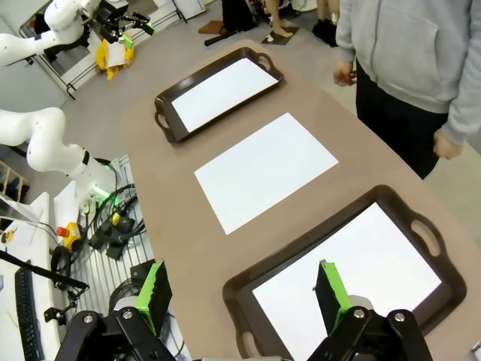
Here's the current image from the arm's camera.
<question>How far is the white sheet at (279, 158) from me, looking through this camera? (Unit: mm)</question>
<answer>636 mm</answer>
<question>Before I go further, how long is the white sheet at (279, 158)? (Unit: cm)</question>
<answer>29.4 cm</answer>
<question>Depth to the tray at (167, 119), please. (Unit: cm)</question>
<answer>84.8 cm</answer>
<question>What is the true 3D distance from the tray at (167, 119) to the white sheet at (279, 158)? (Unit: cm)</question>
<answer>42.1 cm</answer>
